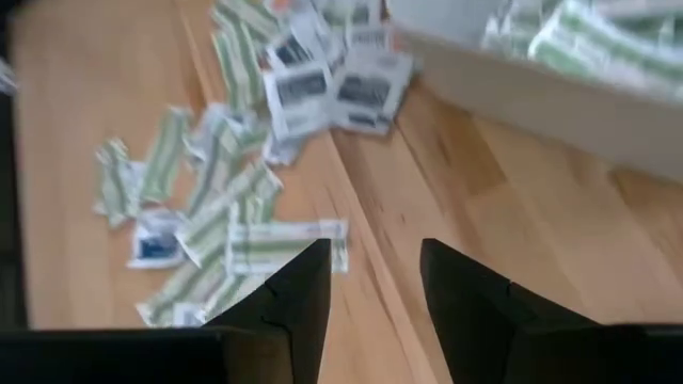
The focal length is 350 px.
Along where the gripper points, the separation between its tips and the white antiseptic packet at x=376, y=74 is 158 millimeters.
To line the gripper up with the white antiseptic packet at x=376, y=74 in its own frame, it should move 10 millimeters right and 48 millimeters up.
